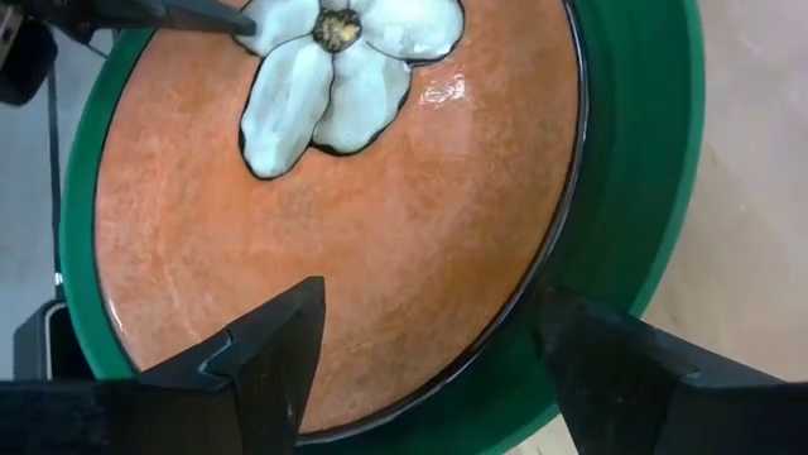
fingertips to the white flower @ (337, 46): left: 4 centimetres, up: 6 centimetres and forward: 8 centimetres
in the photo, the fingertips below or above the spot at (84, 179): below
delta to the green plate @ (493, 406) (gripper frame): right: 1 centimetre, down: 3 centimetres and back: 1 centimetre
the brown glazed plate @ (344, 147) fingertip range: 8 centimetres
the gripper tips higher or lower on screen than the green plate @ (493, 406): higher
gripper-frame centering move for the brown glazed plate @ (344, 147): left: 3 centimetres and up: 3 centimetres
